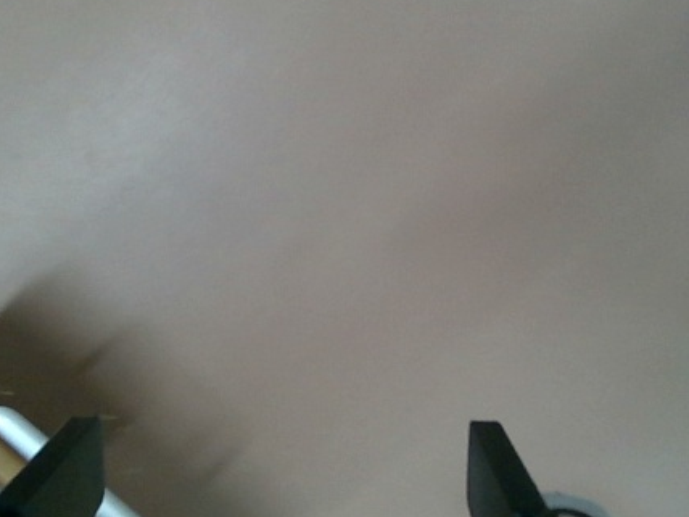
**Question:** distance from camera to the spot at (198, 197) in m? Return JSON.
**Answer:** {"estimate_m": 0.574}

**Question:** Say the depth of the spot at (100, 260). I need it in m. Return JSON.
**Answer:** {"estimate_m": 0.590}

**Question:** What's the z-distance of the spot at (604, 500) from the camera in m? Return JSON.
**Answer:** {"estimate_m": 0.665}

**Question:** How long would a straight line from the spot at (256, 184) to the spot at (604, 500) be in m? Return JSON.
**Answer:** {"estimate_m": 0.481}

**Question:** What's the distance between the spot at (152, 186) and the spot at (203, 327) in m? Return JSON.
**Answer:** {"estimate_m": 0.146}

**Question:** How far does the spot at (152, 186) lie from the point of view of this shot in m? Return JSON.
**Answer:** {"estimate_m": 0.571}

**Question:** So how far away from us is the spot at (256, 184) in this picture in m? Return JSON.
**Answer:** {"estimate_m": 0.570}

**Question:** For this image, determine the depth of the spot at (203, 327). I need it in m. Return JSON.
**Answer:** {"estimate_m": 0.610}

